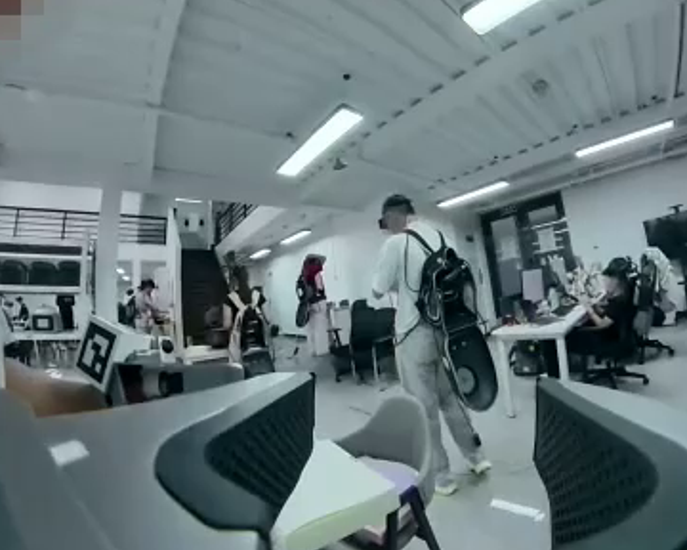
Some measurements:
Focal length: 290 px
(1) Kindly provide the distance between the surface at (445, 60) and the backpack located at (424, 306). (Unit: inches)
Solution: 74.1 inches
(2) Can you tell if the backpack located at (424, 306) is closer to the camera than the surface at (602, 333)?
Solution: Yes
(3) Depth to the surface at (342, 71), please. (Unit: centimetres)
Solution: 194.9 centimetres
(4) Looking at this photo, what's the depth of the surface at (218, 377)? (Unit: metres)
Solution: 0.265 metres
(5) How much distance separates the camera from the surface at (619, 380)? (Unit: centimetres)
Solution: 189.6 centimetres
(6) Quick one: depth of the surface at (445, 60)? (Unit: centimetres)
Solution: 174.8 centimetres
